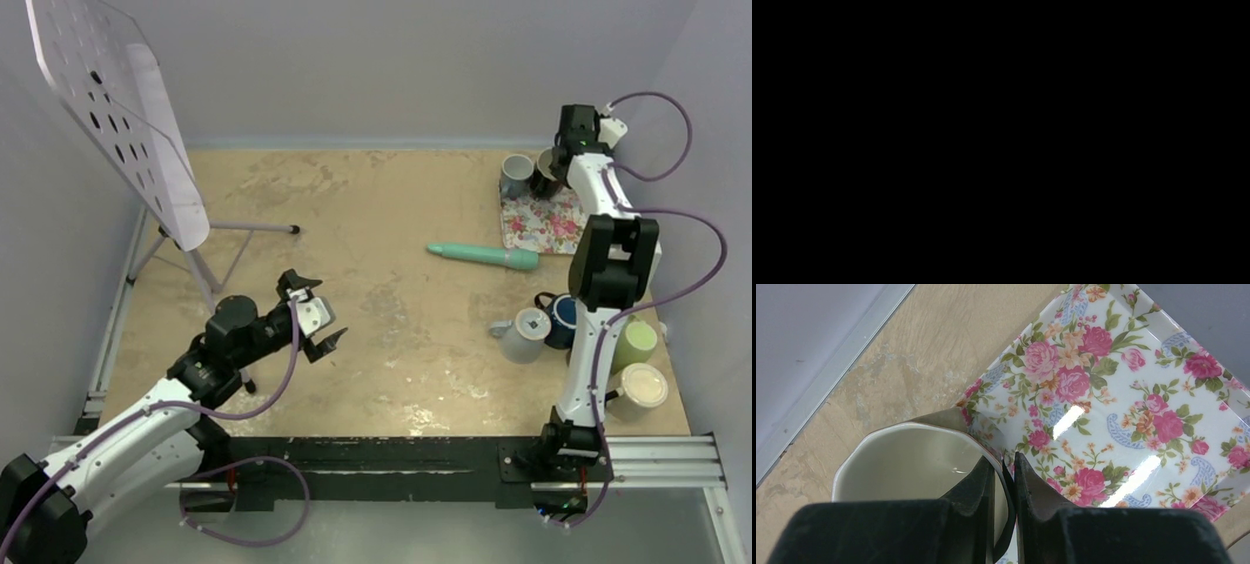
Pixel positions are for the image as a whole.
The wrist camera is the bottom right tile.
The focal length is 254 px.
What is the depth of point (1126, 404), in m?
0.211
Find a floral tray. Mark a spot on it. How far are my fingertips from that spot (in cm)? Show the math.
Where the fingertips would meet: at (1004, 472), depth ≈ 14.8 cm
Floral tray: at (1117, 401), depth ≈ 21.2 cm
Ahead = object depth − fingertip depth = 21.2 − 14.8 = 6.4 cm
Right of the fingertips ≈ 9.4 cm
Down from the fingertips ≈ -4.8 cm
Total distance = √(ahead² + right² + down²) = √(6.4² + 9.4² + (-4.8)²) = 12.3 cm
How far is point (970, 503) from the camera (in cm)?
7.7
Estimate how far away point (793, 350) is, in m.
0.223
